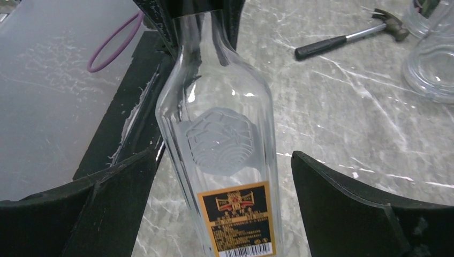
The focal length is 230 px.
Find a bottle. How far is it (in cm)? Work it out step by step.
Position in the image: (214, 105)
Edge pixels: (164, 139), (273, 131)
Size in the image = sqrt((273 - 164)^2 + (139 - 131)^2) = 109 px
Actual size: about 6.2 cm
Distance from the camera = focal length * actual size / size in the image = 230 * 6.2 / 109 = 13.1 cm
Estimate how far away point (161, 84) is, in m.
0.38
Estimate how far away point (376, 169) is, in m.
0.28
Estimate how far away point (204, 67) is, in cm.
13.3
